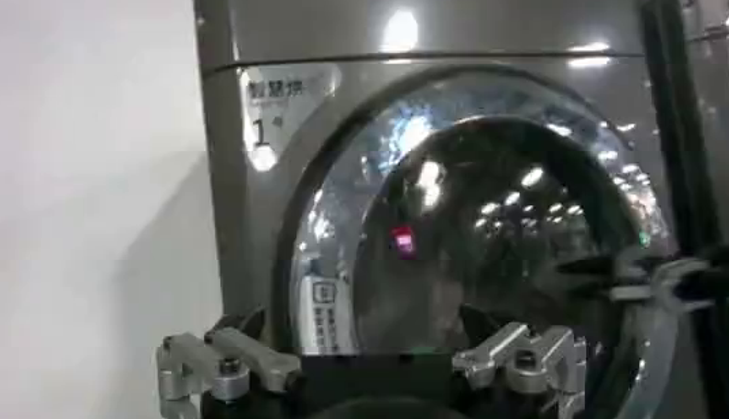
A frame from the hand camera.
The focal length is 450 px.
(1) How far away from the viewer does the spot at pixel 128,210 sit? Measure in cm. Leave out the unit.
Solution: 117.8
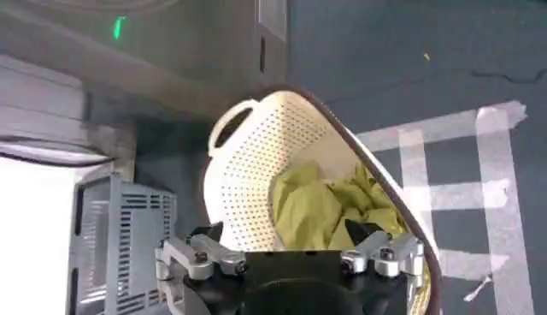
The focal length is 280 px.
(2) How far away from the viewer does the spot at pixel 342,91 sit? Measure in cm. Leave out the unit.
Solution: 44.0
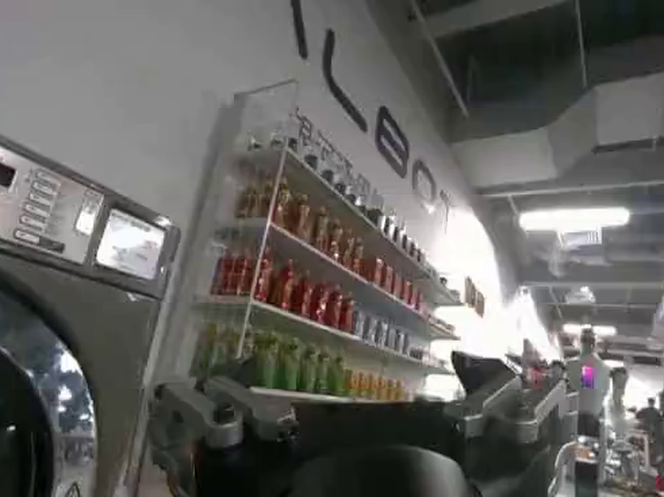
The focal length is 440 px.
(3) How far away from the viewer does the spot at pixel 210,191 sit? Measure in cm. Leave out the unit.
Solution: 198.3
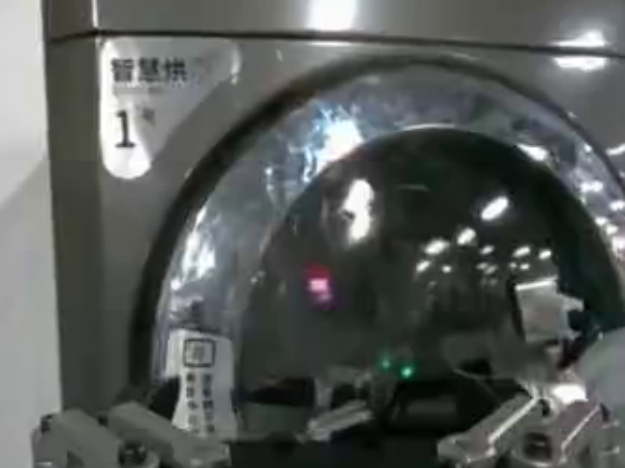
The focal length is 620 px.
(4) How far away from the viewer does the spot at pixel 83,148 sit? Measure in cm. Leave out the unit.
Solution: 51.6
